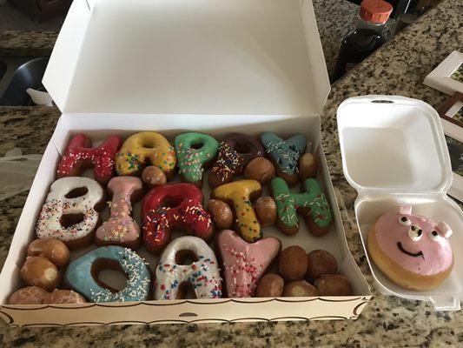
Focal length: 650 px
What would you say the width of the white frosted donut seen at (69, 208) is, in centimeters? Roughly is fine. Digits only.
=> 9
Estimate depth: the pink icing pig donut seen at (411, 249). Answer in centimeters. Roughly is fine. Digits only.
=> 73
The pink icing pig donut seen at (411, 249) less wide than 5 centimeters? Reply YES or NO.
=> NO.
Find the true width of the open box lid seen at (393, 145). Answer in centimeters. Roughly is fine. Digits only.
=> 14
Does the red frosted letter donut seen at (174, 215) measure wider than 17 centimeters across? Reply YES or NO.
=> NO.
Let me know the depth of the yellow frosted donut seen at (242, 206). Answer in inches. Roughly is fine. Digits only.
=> 31
